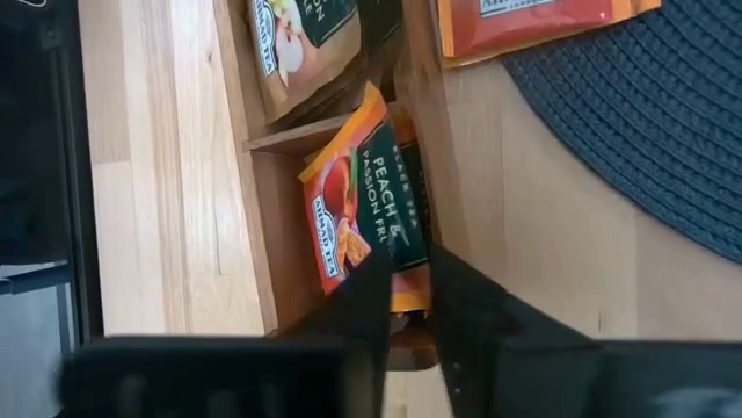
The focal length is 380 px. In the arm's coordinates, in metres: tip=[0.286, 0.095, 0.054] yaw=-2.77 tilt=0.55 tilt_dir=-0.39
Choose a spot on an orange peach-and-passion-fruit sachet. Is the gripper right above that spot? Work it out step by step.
Orange peach-and-passion-fruit sachet: pixel (369, 221)
Going straight down, the gripper lands at: (406, 271)
Gap right in the image ≈ -0.010 m
Gap up in the image ≈ 0.015 m
Image right, in the arm's axes = (cos(yaw), sin(yaw)) = (cos(-2.77), sin(-2.77)) = (-0.932, -0.363)
Image up, in the arm's axes = (-sin(yaw), cos(yaw)) = (0.363, -0.932)
Move = gap right × image right + gap up × image up = -0.010 × (-0.932, -0.363) + 0.015 × (0.363, -0.932) = (0.015, -0.010) m
Goal = tip + move = (0.286, 0.095) + (0.015, -0.010) = (0.301, 0.085) m
Length of the move = √(0.015² + (-0.010)²) = 0.018 m
Lined up (within 0.02 m)? 0.018 < 0.02, so yes
